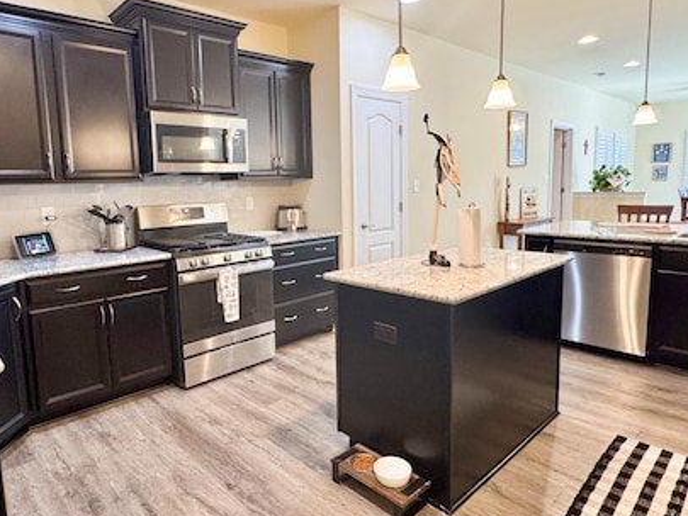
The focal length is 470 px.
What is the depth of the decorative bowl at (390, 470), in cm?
193.1
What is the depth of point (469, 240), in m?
2.264
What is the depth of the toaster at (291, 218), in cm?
430.9
